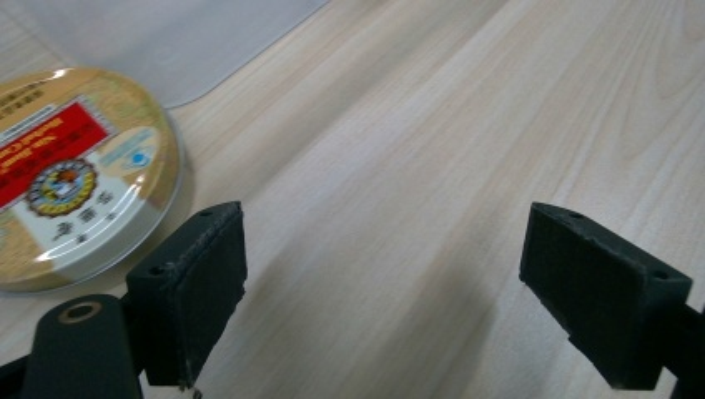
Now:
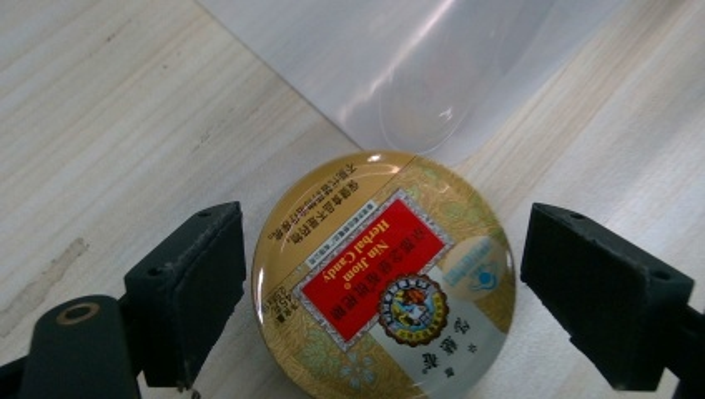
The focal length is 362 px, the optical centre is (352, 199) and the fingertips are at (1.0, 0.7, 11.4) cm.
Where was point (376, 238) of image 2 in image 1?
[46, 132]
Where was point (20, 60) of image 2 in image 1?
out of view
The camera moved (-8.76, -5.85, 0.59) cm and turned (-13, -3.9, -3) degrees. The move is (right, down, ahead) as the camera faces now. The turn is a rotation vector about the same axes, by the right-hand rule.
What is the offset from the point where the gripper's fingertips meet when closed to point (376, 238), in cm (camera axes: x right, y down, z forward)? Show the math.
Match in image 1: (46, 132)
Lens distortion: small
Without the rotation = (46, 132) rotated by (13, 3.9, 3) degrees = (72, 32)
Parallax in x = 72 - 376 = -304 px
Pixels from centre = 72 - 352 = -280 px
Depth = (focal length * move right - pixels from centre * move ahead) / parallax = (362 * (-8.76) - (-280) * 0.59) / (-304) = (-3171.12 - (-165.2)) / (-304) = -3005.92 / (-304) = 9.9 cm
Right of the camera = (x - centre x) * depth / focal length = (376 - 352) * 9.9 / 362 = 0.7 cm
Down from the camera = (y - centre y) * depth / focal length = (238 - 199) * 9.9 / 362 = 1.1 cm
Offset = (right, down, depth) - fingertips = (0.7, 1.1, 9.9) - (1.0, 0.7, 11.4) = (-0.3, 0.4, -1.5) cm
Between the fingers? yes
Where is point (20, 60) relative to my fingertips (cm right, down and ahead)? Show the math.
Match in image 1: out of view, so can't triangulate
Depth by eye ~ 13.7 cm
Right of the camera = (x - centre x) * depth / focal length = (20 - 352) * 13.7 / 362 = -12.6 cm
Down from the camera = (y - centre y) * depth / focal length = (60 - 199) * 13.7 / 362 = -5.3 cm
Offset = (right, down, depth) - fingertips = (-12.6, -5.3, 13.7) - (1.0, 0.7, 11.4) = (-13.6, -6.0, 2.3) cm
Between the fingers? no
